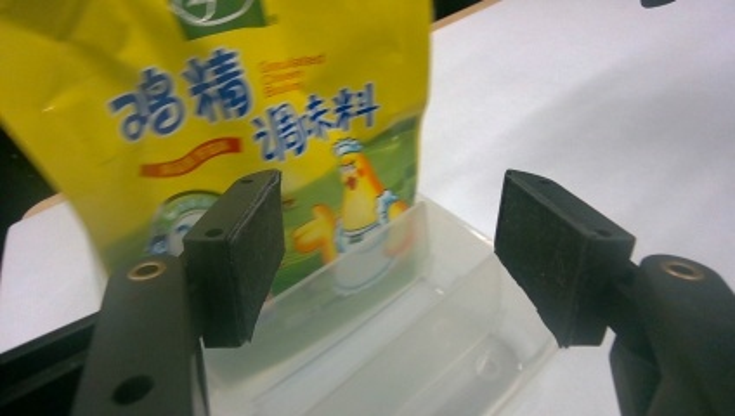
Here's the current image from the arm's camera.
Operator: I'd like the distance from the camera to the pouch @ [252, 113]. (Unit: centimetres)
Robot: About 14.3 centimetres
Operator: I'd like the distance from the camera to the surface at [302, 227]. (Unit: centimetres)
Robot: About 16.4 centimetres
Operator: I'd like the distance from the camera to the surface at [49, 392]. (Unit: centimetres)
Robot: About 5.9 centimetres
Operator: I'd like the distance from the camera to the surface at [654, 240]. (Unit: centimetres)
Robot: About 22.3 centimetres
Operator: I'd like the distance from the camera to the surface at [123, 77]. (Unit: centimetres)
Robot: About 12.4 centimetres
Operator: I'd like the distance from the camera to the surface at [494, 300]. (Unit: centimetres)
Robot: About 20.0 centimetres
